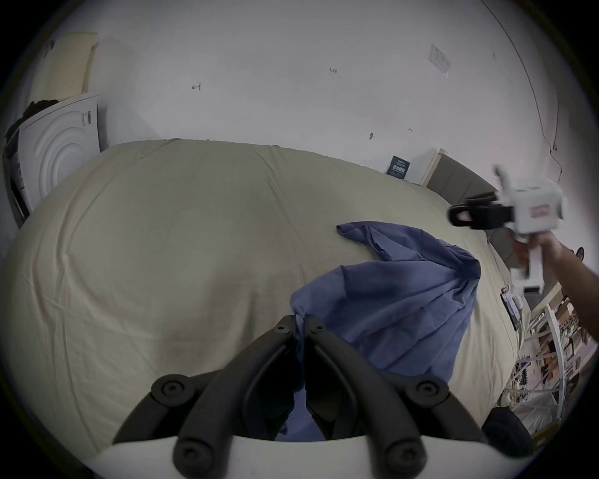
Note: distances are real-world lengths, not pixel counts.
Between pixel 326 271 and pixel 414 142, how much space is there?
1249 millimetres

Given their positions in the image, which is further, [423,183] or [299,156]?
[423,183]

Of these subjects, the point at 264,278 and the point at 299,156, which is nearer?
the point at 264,278

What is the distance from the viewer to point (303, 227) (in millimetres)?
315

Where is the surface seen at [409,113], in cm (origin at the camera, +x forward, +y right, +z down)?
(78.8, 69.4, -80.5)

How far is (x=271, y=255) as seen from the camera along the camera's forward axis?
0.811 ft

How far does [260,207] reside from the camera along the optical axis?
32.8 centimetres

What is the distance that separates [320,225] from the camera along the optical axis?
333 millimetres

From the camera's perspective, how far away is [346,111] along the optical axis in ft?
2.530

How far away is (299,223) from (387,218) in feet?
0.884

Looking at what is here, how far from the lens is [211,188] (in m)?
0.340

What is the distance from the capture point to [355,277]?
20.4cm

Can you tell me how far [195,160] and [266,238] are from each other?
1.279ft

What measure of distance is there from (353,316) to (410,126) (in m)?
1.264

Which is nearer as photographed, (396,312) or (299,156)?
(396,312)

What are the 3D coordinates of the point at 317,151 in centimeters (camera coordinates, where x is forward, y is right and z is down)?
(90.4, 9.9, -49.3)

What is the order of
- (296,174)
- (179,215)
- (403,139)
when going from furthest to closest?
1. (403,139)
2. (296,174)
3. (179,215)

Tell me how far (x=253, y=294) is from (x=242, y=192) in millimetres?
239

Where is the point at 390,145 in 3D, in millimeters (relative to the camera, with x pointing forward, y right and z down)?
(944, 583, -609)

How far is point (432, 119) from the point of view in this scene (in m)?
0.809

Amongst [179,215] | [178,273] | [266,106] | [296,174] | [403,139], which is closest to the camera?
[178,273]

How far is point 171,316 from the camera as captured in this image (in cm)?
14.5

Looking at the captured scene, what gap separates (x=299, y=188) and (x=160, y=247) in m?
0.336
